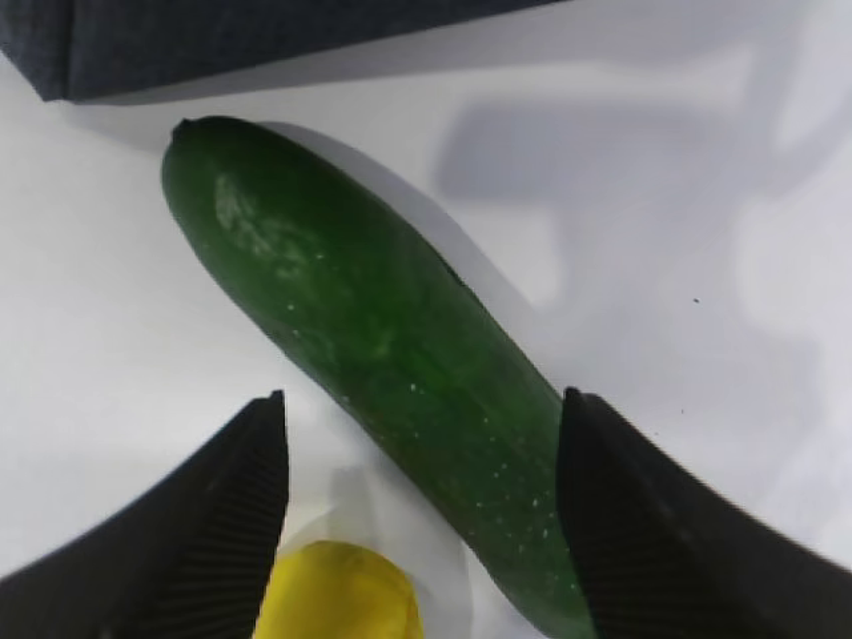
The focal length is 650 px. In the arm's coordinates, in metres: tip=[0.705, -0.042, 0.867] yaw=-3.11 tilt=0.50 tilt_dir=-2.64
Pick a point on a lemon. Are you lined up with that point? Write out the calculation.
Lemon: at (329, 591)
Where the gripper would land: (389, 405)
Offset right in the picture ≈ -0.013 m
Offset up in the picture ≈ -0.041 m
Picture right, in the arm's axes = (cos(yaw), sin(yaw)) = (cos(-3.11), sin(-3.11)) = (-1.000, -0.032)
Picture up, in the arm's axes = (-sin(yaw), cos(yaw)) = (0.032, -1.000)
Move = offset right × picture right + offset up × picture up = -0.013 × (-1.000, -0.032) + (-0.041) × (0.032, -1.000) = (0.012, 0.041) m
Target = tip + move = (0.705, -0.042) + (0.012, 0.041) = (0.717, -0.001) m
Length of the move = √(0.012² + 0.041²) = 0.043 m
Lined up (within 0.02 m)? 0.043 ≥ 0.02, so no
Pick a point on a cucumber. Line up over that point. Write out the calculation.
Cucumber: at (329, 272)
Where the gripper would land: (389, 405)
Offset right in the picture ≈ -0.011 m
Offset up in the picture ≈ 0.028 m
Picture right, in the arm's axes = (cos(yaw), sin(yaw)) = (cos(-3.11), sin(-3.11)) = (-1.000, -0.032)
Picture up, in the arm's axes = (-sin(yaw), cos(yaw)) = (0.032, -1.000)
Move = offset right × picture right + offset up × picture up = -0.011 × (-1.000, -0.032) + 0.028 × (0.032, -1.000) = (0.012, -0.028) m
Target = tip + move = (0.705, -0.042) + (0.012, -0.028) = (0.717, -0.070) m
Length of the move = √(0.012² + (-0.028)²) = 0.030 m
Lined up to begin with (within 0.02 m)? 0.030 ≥ 0.02, so no
